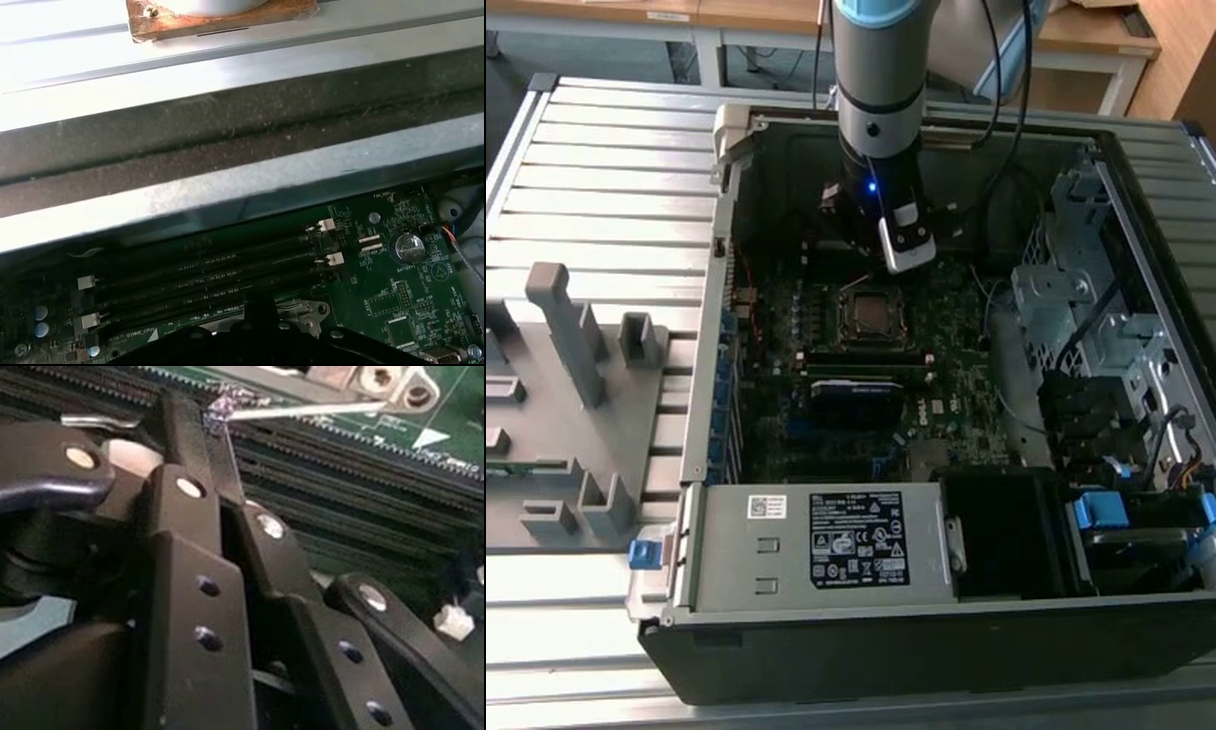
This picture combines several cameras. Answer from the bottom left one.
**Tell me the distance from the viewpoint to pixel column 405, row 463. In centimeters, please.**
18.9

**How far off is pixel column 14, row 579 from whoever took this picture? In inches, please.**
4.2

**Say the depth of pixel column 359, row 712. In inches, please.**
3.4

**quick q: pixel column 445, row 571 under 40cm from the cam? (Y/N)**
Y

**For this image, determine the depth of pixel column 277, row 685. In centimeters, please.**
9.6

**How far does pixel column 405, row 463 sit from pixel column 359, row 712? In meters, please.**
0.113

